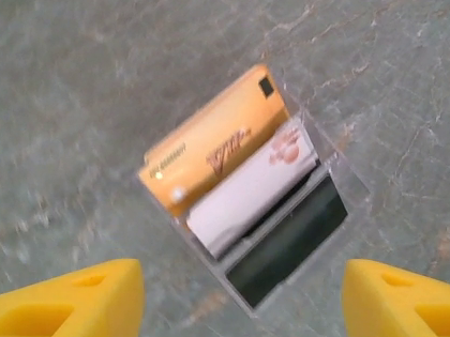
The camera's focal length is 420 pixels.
jaw tip to the dark card at 290,239 distance	15.5 cm
gripper approach offset of the white card at 252,191	13.4 cm
forward gap from the jaw tips along the tool axis to the orange card at 214,146	14.3 cm
end effector lateral offset to the white card at 252,191	0.6 cm right
the orange card at 214,146 sideways distance from gripper	1.5 cm left
